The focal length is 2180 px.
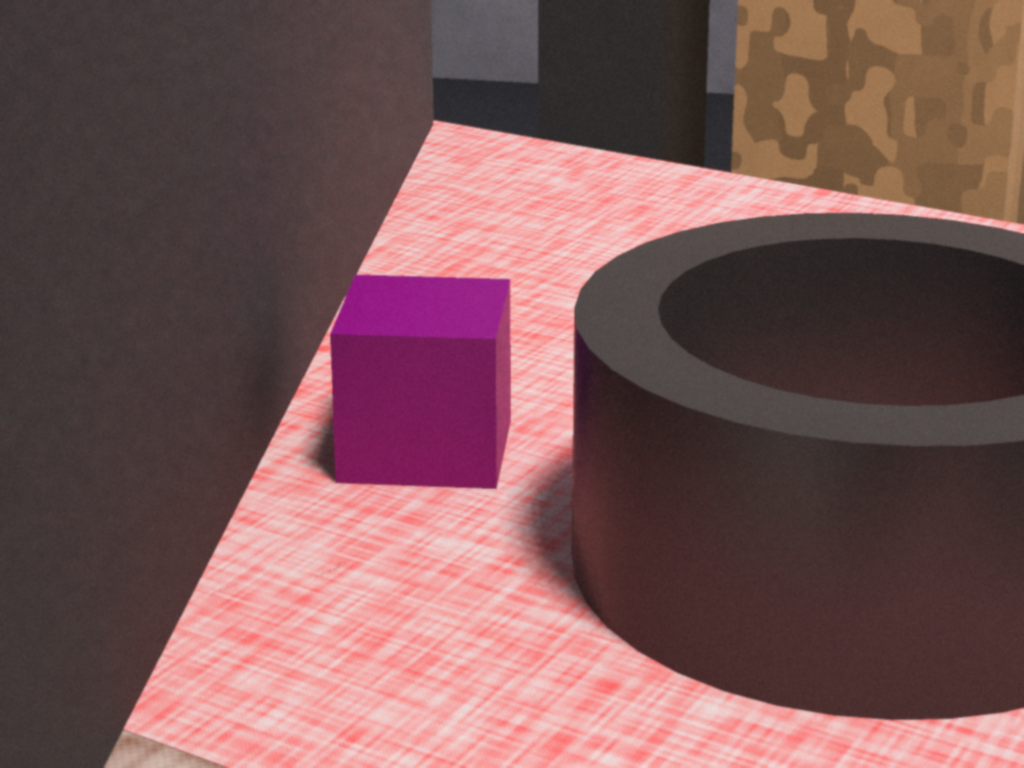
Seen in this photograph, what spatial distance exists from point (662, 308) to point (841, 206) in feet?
0.650

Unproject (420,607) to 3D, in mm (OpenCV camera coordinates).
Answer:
(-16, 39, 378)

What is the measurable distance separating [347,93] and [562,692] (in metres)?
0.196

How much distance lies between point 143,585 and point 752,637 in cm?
9.8

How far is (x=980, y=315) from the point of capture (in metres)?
0.405

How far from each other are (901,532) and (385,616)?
0.307 feet

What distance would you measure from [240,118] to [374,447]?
68 millimetres

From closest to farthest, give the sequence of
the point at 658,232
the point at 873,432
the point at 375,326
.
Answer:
the point at 873,432 → the point at 375,326 → the point at 658,232

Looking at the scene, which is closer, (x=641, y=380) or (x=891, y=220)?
(x=641, y=380)

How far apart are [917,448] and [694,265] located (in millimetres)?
81

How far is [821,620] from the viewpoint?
13.37 inches

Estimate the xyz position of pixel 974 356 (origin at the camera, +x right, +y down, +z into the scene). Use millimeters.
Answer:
(87, -5, 408)

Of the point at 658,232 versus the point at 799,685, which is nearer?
the point at 799,685

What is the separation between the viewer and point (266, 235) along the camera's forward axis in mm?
427

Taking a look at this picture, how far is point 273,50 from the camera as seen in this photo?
42.5cm

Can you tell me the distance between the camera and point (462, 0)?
3.564 metres

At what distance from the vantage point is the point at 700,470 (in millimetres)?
340

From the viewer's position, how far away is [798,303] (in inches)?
16.20

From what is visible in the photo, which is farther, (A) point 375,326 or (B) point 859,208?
(B) point 859,208

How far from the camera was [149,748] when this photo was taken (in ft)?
1.109

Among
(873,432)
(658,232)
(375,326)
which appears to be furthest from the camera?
(658,232)

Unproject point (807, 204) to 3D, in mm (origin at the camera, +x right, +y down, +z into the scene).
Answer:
(77, -47, 571)

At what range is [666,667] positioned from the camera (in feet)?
1.178
